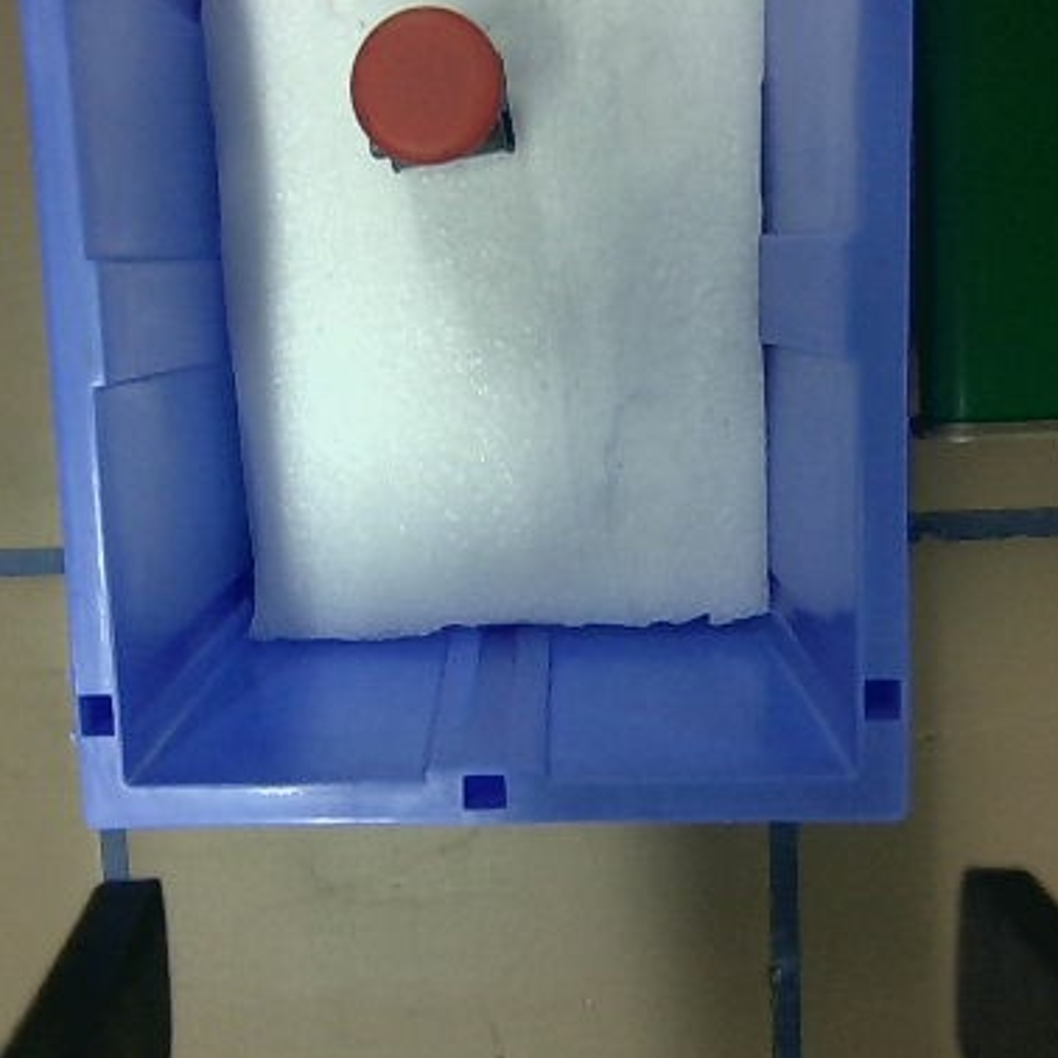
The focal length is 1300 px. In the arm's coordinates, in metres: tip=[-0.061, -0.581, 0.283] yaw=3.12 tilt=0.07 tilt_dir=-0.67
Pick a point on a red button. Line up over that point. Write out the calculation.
Red button: at (429, 82)
Spot straight below the gripper: (540, 564)
Offset right in the picture ≈ -0.026 m
Offset up in the picture ≈ 0.135 m
Picture right, in the arm's axes = (cos(yaw), sin(yaw)) = (cos(3.12), sin(3.12)) = (-1.000, 0.022)
Picture up, in the arm's axes = (-sin(yaw), cos(yaw)) = (-0.022, -1.000)
Move = offset right × picture right + offset up × picture up = -0.026 × (-1.000, 0.022) + 0.135 × (-0.022, -1.000) = (0.023, -0.136) m
Target = tip + move = (-0.061, -0.581) + (0.023, -0.136) = (-0.038, -0.717) m
Distance to move = √(0.023² + (-0.136)²) = 0.138 m
Lined up before moving (within 0.02 m)? 0.138 ≥ 0.02, so no
